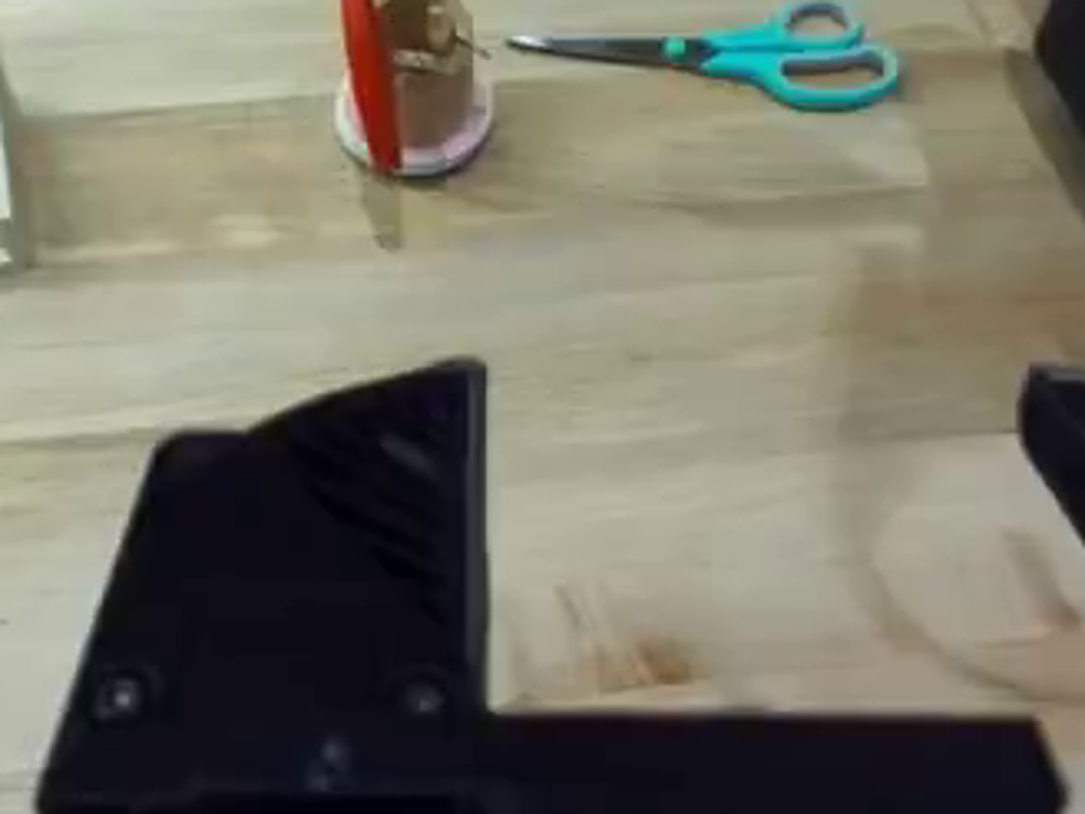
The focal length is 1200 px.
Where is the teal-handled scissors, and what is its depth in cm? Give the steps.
Position in the image: (759, 54)
Opposite edges: (573, 56), (894, 56)
Apparent size = 894 - 573 = 321 px
Real size: about 17.2 cm
Depth = focal length * real size / apparent size = 1200 * 17.2 / 321 = 64.3 cm
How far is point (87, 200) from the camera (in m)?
0.59
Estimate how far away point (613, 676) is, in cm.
47.8
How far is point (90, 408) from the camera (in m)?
0.53
